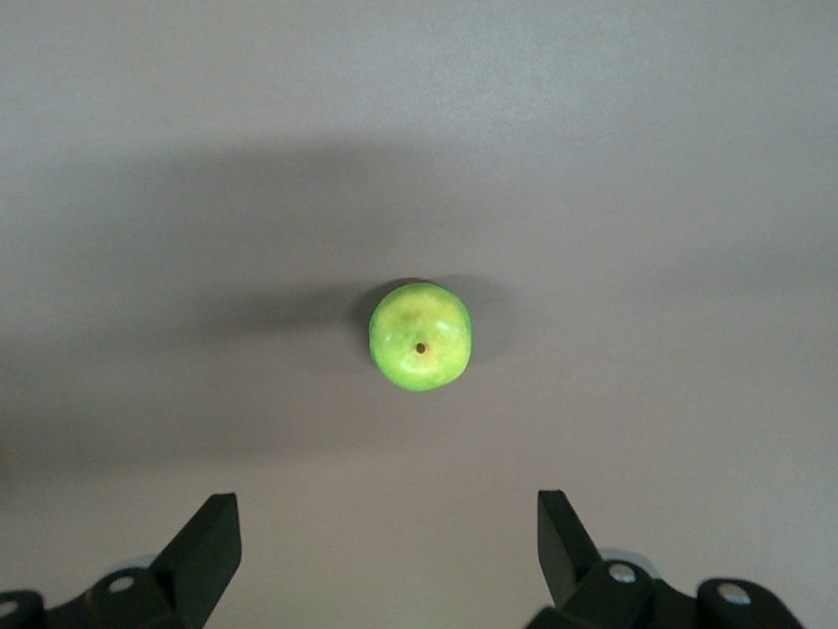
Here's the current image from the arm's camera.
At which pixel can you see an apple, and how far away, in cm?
(419,338), 37 cm
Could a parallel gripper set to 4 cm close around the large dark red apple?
No large dark red apple in view, so I can't say.
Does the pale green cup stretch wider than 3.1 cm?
I can't spot any pale green cup.
